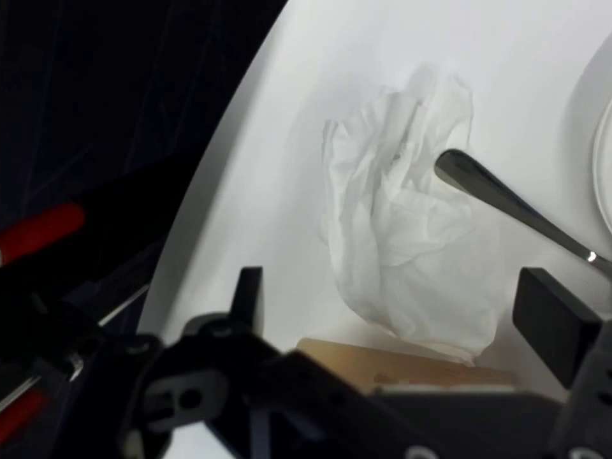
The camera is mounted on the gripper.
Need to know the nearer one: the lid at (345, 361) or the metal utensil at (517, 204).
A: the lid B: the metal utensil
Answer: B
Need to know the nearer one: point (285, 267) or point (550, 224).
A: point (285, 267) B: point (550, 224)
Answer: B
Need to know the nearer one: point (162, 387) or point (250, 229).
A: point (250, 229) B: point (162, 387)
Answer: B
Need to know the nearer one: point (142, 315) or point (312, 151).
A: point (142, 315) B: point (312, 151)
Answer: B
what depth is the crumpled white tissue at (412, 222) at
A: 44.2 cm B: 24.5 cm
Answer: B
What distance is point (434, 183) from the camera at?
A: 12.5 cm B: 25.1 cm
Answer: B
